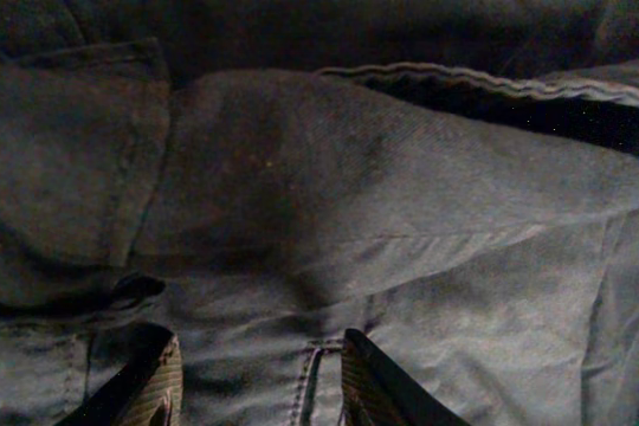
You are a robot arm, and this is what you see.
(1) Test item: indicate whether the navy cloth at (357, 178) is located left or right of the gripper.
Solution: Right, judging by the image.
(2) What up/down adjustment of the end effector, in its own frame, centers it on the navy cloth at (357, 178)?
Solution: Move the gripper 41 millimeters up.
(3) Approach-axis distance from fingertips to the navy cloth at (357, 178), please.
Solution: 11 millimeters along the approach axis.
